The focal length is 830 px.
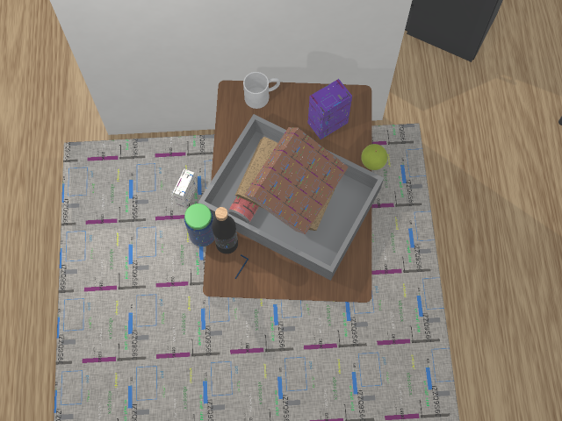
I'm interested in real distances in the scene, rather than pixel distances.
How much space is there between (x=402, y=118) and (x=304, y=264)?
44.40 inches

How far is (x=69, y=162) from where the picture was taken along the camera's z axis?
90.88 inches

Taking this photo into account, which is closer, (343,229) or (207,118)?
(343,229)

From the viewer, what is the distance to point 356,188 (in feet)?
7.472

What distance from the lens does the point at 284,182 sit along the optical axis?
6.862ft

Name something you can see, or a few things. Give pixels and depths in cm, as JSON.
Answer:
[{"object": "jar", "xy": [199, 224], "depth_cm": 208.7}, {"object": "box", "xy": [329, 109], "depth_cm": 218.9}]

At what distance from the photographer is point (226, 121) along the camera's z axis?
2354 millimetres

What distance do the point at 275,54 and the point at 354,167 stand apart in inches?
23.91

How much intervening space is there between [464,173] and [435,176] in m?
0.108

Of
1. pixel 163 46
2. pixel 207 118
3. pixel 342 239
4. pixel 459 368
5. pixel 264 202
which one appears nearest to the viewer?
pixel 264 202

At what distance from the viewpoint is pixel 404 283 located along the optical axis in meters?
2.184

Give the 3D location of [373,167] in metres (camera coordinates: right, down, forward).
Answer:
(0.253, -0.119, 2.256)

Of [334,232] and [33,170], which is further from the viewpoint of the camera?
[33,170]

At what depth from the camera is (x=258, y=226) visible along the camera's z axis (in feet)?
7.338

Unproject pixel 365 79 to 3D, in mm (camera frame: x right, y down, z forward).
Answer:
(289, -448, 2821)

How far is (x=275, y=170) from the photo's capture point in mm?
2077

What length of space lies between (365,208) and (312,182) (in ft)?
0.550

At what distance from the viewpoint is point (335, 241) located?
222.1 cm
